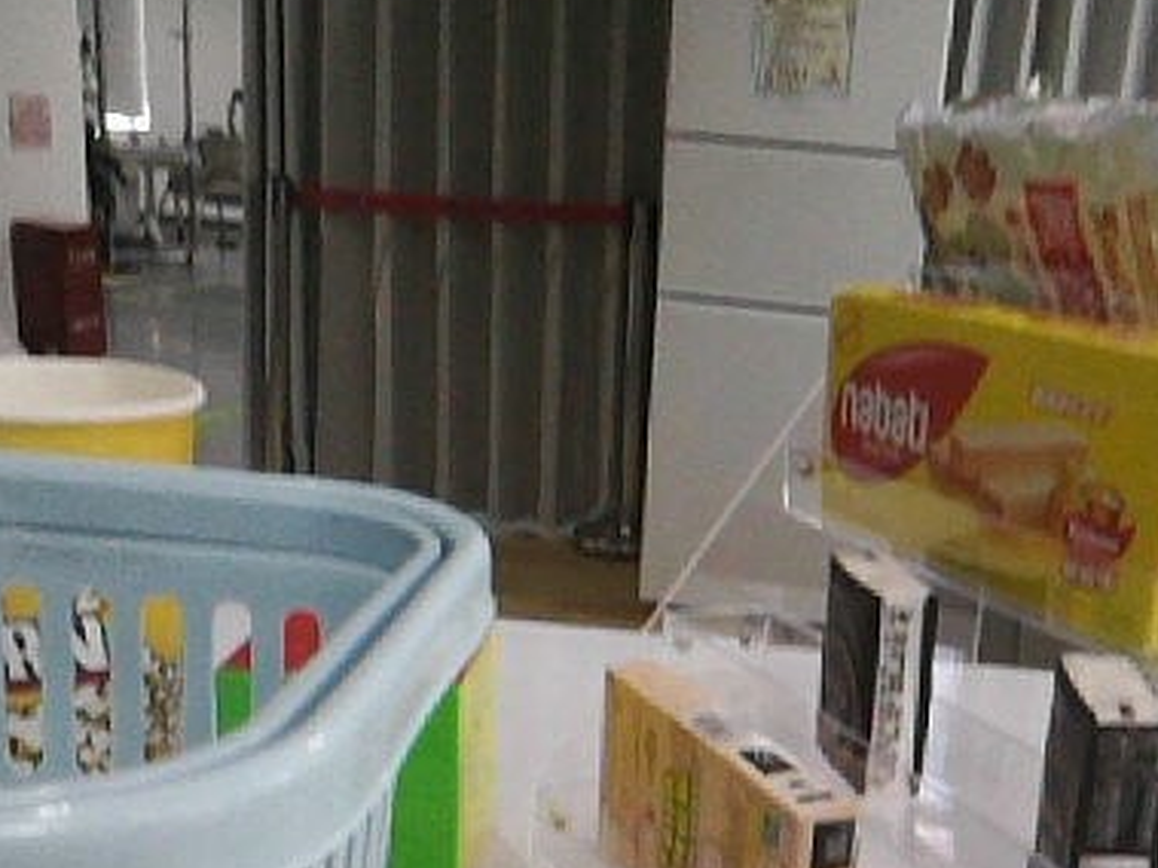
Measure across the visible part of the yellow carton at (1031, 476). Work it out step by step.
True size ≈ 9.5 cm
Opposite edges: (1011, 598), (1058, 318)
Apparent size = sqrt((1058 - 1011)^2 + (598 - 318)^2) = 284 px
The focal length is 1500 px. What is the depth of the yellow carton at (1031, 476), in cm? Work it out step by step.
Distance from the camera = focal length * true size / apparent size = 1500 * 9.5 / 284 = 50.2 cm
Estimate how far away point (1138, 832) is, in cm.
41.0
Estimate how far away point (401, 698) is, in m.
0.288
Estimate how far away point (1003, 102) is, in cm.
55.2
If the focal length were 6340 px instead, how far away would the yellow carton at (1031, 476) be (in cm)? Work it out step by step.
Distance from the camera = focal length * true size / apparent size = 6340 * 9.5 / 284 = 212.1 cm
